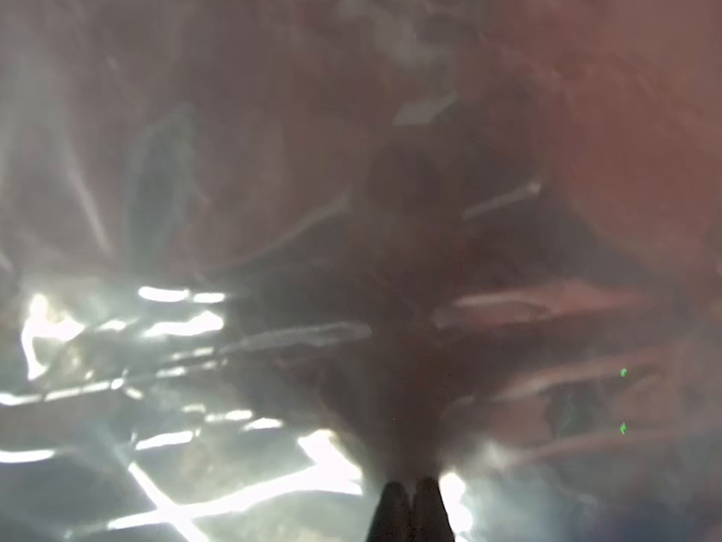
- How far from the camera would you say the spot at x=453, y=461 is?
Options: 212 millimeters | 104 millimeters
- 104 millimeters
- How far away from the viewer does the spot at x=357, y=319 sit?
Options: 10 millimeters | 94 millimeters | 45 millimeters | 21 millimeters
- 94 millimeters
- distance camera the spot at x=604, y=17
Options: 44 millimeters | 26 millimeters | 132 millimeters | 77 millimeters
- 77 millimeters
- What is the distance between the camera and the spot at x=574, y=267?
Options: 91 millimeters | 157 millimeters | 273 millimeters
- 91 millimeters
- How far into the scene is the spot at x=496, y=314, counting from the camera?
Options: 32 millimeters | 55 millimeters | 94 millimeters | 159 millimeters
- 94 millimeters
